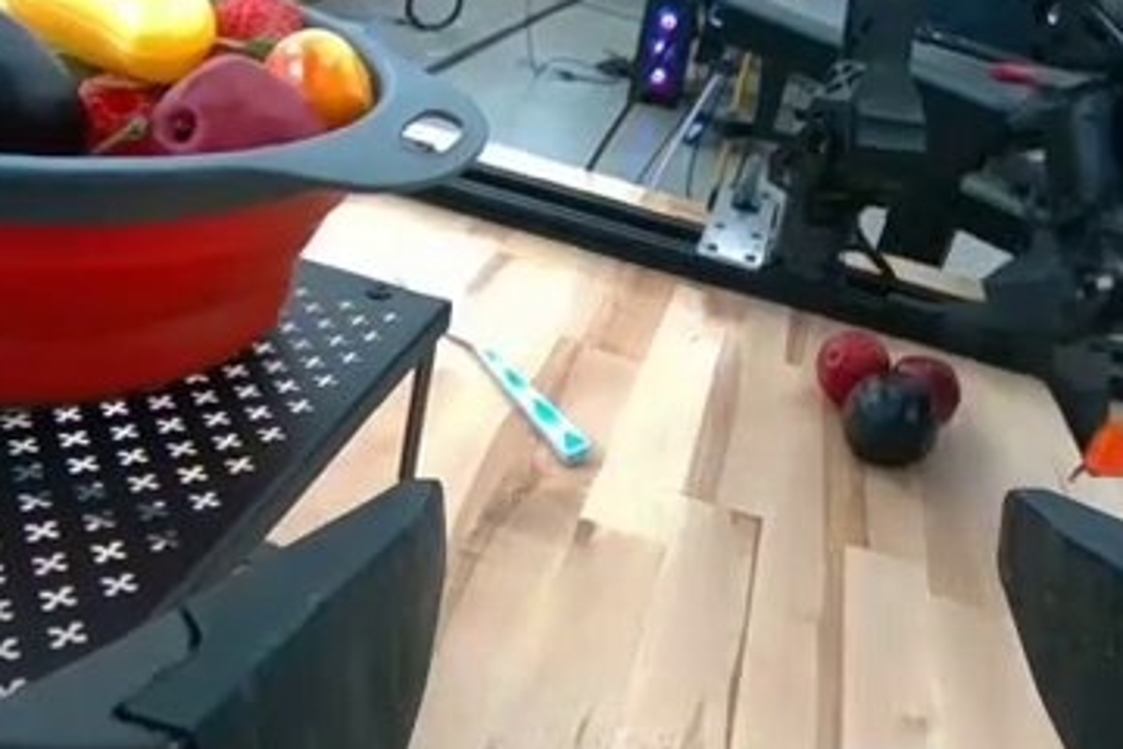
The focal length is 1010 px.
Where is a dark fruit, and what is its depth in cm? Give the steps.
Location: (887, 416)
Endpoints: (843, 419), (937, 419)
Size in pixels = 937 - 843 = 94 px
Actual size ≈ 4.4 cm
Distance from the camera = focal length · actual size / size in pixels = 1010 · 4.4 / 94 = 47.3 cm
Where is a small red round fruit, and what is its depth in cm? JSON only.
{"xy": [853, 357], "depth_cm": 52.8}
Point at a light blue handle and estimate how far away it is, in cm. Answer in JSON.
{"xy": [553, 429], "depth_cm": 44.0}
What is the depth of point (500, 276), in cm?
53.5
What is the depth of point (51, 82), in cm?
20.7
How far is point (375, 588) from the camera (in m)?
0.085
